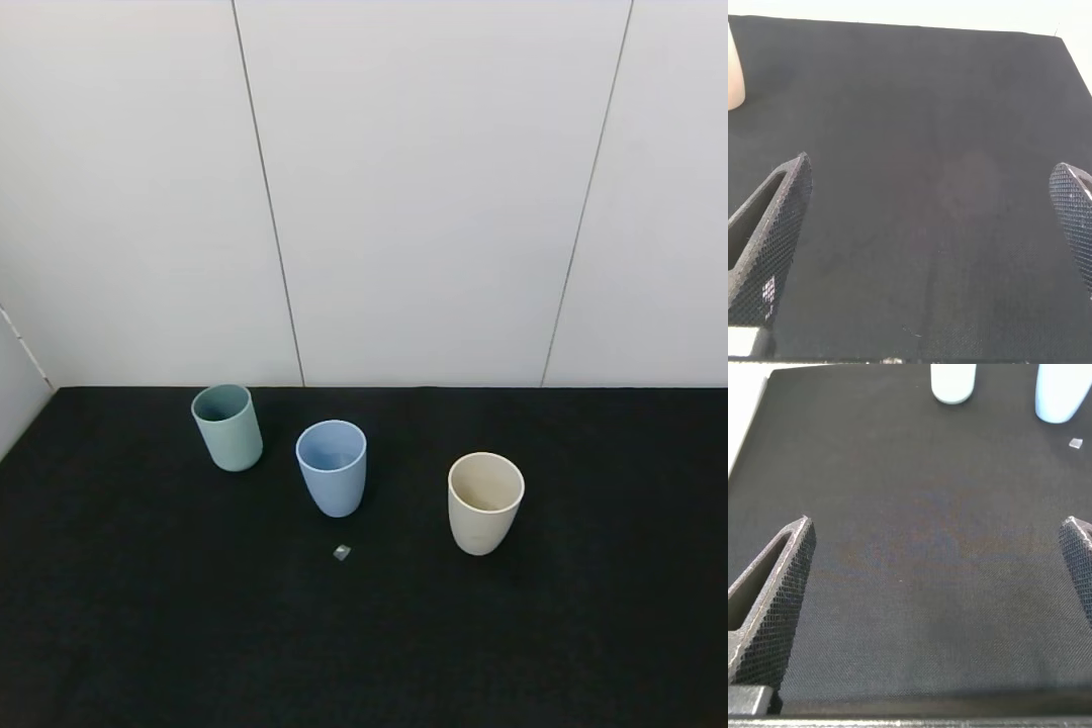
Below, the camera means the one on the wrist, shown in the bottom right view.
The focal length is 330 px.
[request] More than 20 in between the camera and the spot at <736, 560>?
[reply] No.
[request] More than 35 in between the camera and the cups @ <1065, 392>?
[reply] No.
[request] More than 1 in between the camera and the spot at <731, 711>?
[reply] Yes.
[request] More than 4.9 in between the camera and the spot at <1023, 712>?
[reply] Yes.
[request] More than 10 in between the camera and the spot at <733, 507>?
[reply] Yes.
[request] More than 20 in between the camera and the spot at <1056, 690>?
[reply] No.
